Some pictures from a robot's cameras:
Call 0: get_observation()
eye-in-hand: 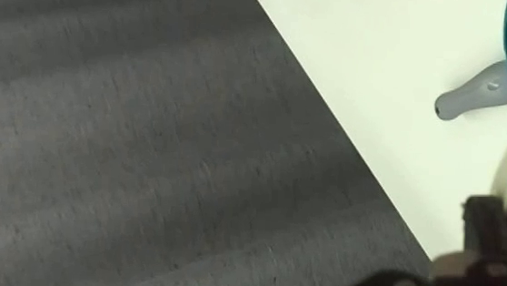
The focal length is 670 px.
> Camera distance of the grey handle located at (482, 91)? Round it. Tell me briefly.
40 cm.
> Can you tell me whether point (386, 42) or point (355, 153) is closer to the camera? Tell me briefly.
Going with point (386, 42).
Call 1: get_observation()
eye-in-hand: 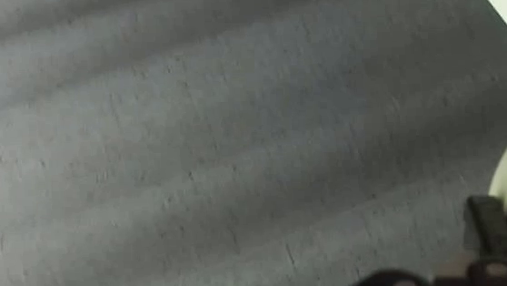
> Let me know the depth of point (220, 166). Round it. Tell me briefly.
I'd estimate 106 cm.
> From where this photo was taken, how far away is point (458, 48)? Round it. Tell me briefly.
Maybe 113 cm.
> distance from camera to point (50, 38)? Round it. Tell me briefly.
About 123 cm from the camera.
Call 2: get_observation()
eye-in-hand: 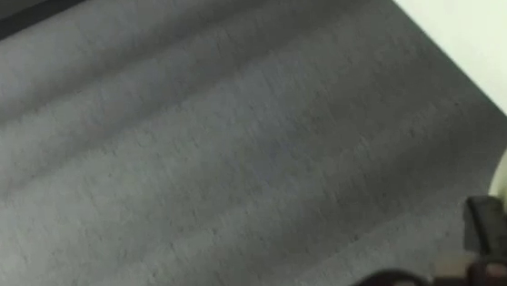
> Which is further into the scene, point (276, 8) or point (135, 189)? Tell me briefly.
That would be point (276, 8).
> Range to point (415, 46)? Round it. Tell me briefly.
It's about 122 cm away.
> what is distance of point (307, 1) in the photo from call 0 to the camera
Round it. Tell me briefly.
Roughly 64 cm.
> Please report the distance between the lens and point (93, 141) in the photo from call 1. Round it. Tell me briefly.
I'd estimate 111 cm.
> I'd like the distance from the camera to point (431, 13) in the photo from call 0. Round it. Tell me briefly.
It's roughly 47 cm from the lens.
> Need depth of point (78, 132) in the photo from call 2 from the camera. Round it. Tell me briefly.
The depth is 123 cm.
